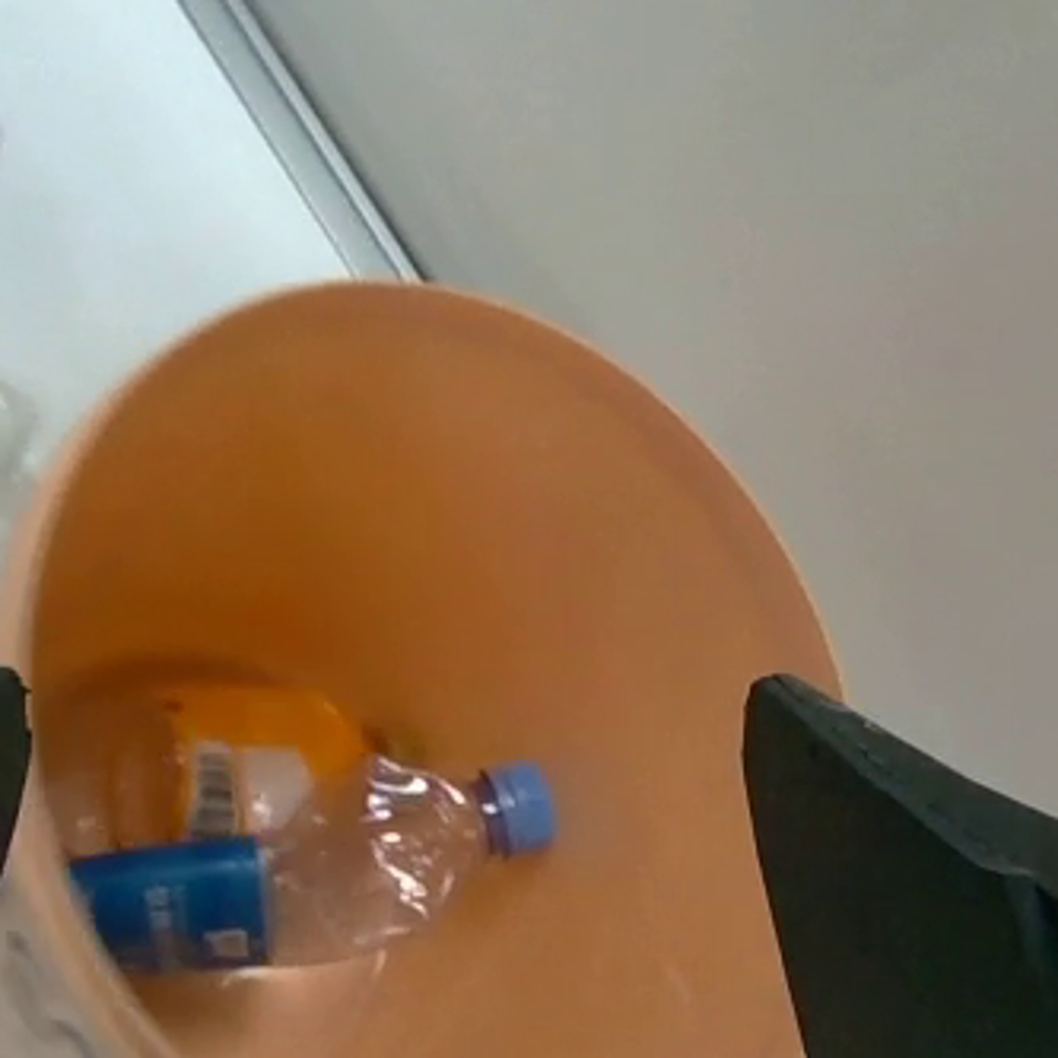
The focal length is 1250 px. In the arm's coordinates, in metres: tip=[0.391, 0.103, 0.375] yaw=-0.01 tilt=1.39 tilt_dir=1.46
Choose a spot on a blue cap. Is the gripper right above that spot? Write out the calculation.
Blue cap: at (522, 802)
Going straight down, the gripper lands at: (93, 894)
Gap right in the image ~ 0.171 m
Gap up in the image ~ 0.070 m
Image right, in the arm's axes = (cos(yaw), sin(yaw)) = (cos(-0.01), sin(-0.01)) = (1.000, -0.010)
Image up, in the arm's axes = (-sin(yaw), cos(yaw)) = (0.010, 1.000)
Move = gap right * image right + gap up * image up = 0.171 * (1.000, -0.010) + 0.070 * (0.010, 1.000) = (0.172, 0.068) m
Goal = tip + move = (0.391, 0.103) + (0.172, 0.068) = (0.563, 0.171) m
Length of the move = sqrt(0.172**2 + 0.068**2) = 0.185 m
Lined up (within 0.02 m)? 0.185 >= 0.02, so no
